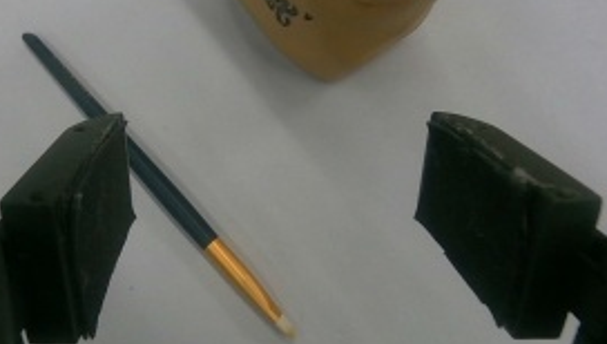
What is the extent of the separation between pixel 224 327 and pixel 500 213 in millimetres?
114

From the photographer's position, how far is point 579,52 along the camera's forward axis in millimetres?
229

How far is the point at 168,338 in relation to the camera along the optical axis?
165 millimetres

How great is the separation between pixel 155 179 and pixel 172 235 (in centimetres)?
2.2

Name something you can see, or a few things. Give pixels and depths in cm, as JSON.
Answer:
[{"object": "thin brush", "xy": [152, 175], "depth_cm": 17.7}]

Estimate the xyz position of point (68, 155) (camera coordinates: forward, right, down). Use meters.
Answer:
(0.078, -0.040, -0.003)

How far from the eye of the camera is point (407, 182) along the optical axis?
0.647 ft

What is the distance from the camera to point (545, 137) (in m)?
0.215

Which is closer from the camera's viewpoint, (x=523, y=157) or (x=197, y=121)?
(x=523, y=157)

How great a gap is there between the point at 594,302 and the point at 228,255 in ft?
0.393

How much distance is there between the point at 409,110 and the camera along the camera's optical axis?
20.6 centimetres

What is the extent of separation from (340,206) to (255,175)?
3.4 centimetres

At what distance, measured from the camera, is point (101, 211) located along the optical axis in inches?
3.17

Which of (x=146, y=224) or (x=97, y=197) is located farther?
(x=146, y=224)

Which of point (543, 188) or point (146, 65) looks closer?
point (543, 188)

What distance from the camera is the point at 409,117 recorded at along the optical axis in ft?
0.672

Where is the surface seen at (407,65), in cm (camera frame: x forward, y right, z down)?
(21.1, 4.3, -4.5)

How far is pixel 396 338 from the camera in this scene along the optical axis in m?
0.181
